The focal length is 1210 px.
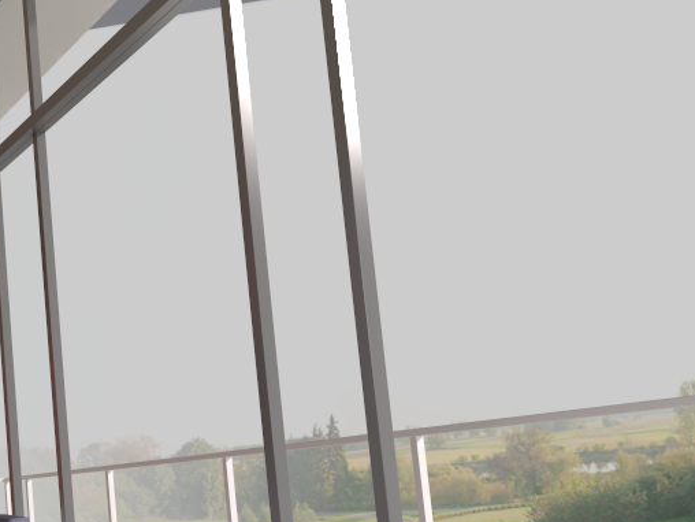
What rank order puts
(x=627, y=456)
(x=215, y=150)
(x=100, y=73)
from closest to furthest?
(x=100, y=73) → (x=627, y=456) → (x=215, y=150)

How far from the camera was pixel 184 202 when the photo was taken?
24.7 meters

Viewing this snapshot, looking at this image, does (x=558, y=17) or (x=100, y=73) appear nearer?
(x=100, y=73)

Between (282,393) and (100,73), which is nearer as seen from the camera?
(100,73)

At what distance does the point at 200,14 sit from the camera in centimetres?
2523

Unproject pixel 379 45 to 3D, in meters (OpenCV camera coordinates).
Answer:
(0.63, -4.31, 24.63)

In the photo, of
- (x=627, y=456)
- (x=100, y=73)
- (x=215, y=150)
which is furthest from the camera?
(x=215, y=150)

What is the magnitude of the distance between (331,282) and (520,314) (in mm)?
3704

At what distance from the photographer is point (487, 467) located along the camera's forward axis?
23193 millimetres

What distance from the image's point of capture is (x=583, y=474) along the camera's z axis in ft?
75.3

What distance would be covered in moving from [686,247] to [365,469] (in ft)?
24.1

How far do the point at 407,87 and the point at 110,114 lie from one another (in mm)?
6185

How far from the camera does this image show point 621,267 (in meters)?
23.4

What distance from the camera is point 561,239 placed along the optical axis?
23.6 m

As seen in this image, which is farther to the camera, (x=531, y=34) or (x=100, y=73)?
(x=531, y=34)

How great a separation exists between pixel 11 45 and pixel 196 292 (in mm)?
18636

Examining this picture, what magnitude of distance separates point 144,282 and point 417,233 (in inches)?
222

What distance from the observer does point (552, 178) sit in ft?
78.2

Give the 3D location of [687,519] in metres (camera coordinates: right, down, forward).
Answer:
(6.21, 4.74, 22.63)

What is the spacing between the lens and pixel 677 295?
76.2 feet

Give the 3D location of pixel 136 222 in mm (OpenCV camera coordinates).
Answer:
(-4350, -791, 24764)

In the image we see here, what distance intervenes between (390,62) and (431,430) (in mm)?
21303

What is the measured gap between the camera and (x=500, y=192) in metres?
23.9
